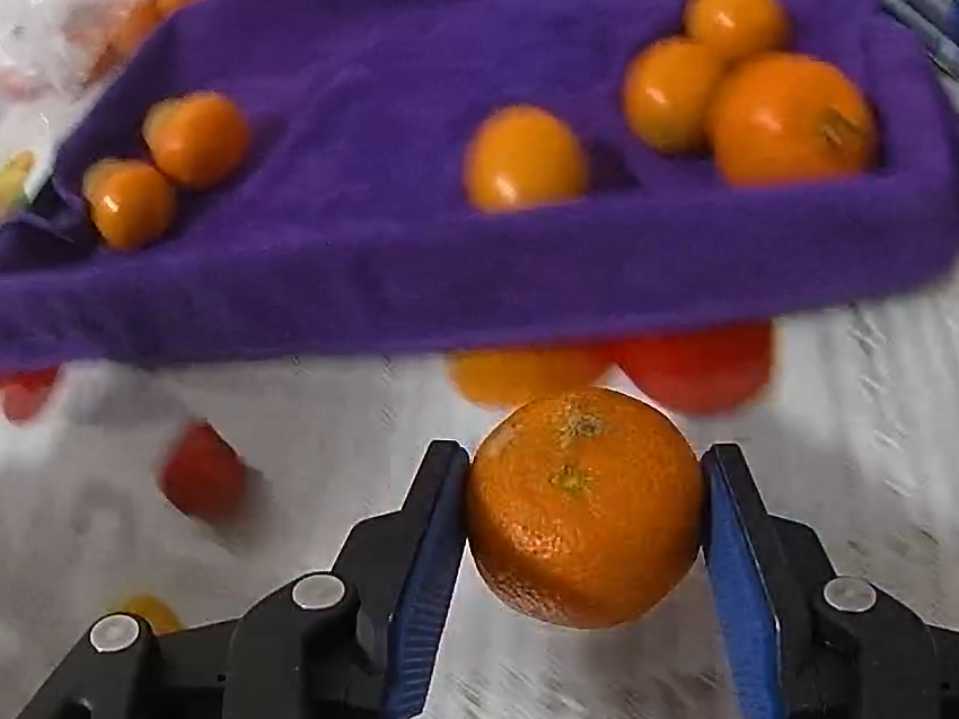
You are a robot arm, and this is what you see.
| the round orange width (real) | 4 cm |
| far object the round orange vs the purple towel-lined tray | the purple towel-lined tray |
